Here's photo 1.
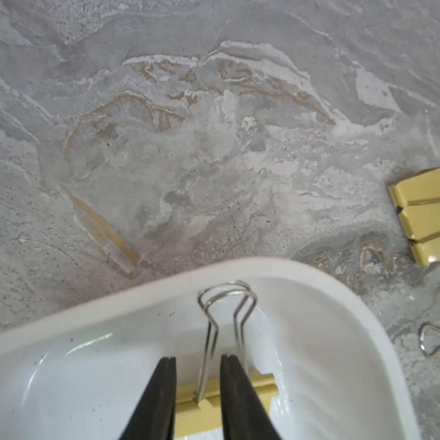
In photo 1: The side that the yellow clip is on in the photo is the right.
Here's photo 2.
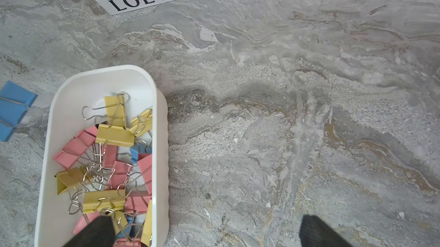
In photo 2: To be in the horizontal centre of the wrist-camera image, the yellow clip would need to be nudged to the right.
